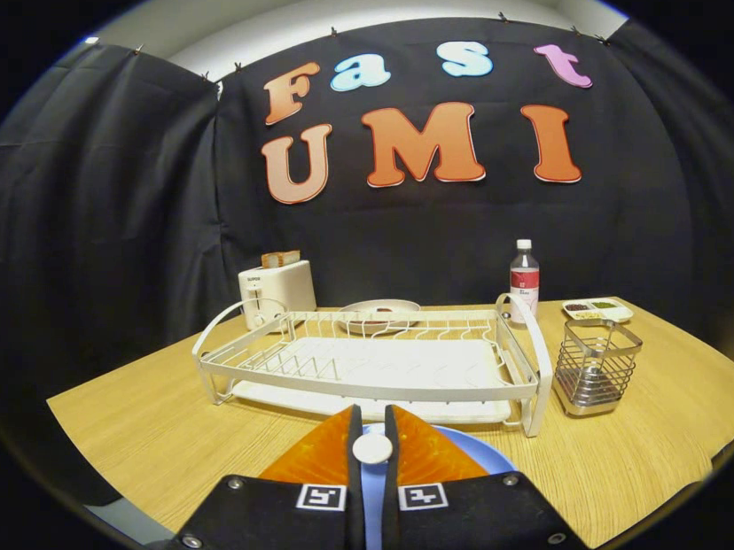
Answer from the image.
1. Find a desk. Give the pixel, then the depth in millimetres.
[150, 420], 251 millimetres
